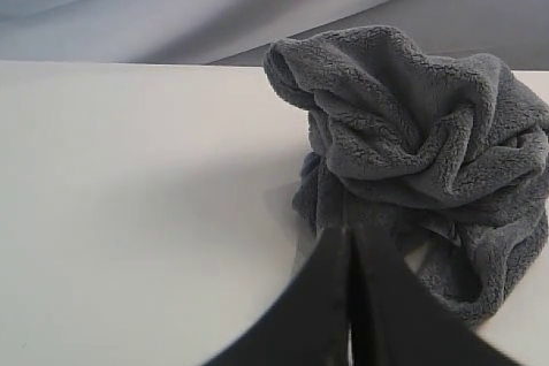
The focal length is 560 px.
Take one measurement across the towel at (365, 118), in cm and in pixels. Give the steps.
Real span: about 25.3 cm
Endpoints: (265, 56), (547, 231)
Apparent span = sqrt((547 - 265)^2 + (231 - 56)^2) = 332 px
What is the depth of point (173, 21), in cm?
114.2
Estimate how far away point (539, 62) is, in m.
1.183
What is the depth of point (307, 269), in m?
0.094
